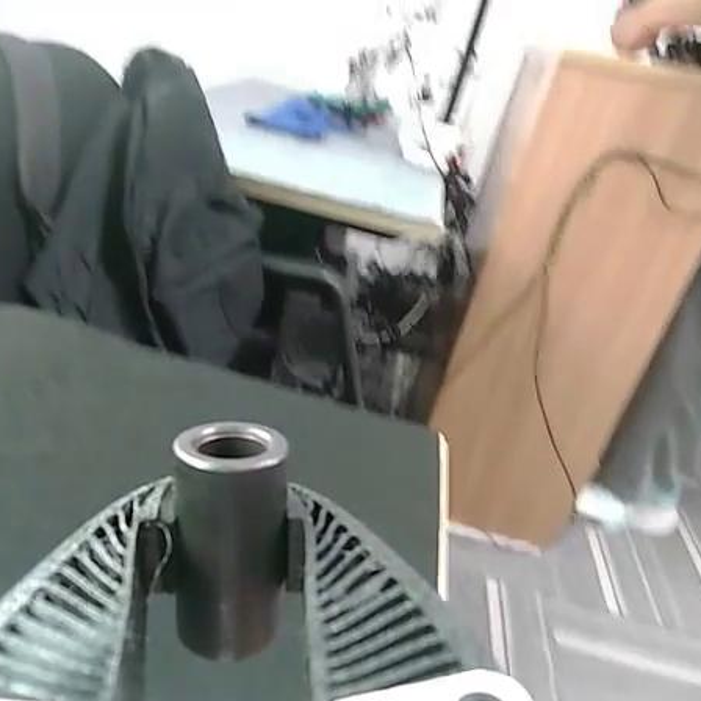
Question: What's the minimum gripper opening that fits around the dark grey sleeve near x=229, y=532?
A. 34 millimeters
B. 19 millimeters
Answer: B.

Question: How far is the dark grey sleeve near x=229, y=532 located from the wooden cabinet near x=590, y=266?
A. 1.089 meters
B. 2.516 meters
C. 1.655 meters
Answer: A.

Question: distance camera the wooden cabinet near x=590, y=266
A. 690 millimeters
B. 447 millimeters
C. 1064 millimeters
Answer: C.

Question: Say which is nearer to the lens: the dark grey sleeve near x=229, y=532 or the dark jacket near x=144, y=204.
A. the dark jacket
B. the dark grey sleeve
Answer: B.

